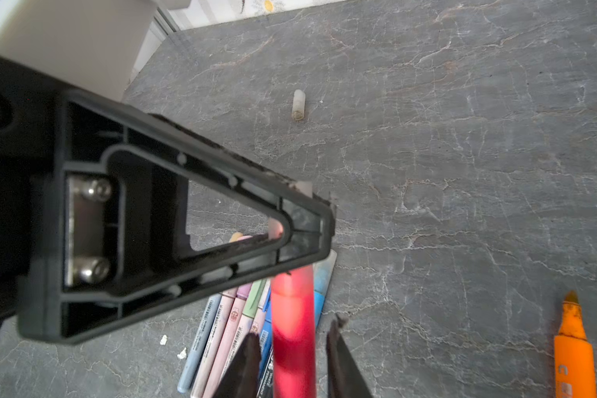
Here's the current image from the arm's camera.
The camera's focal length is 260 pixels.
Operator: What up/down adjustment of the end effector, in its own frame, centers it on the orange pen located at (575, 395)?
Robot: Down: 6.0 cm.
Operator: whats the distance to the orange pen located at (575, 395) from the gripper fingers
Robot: About 16.3 cm.
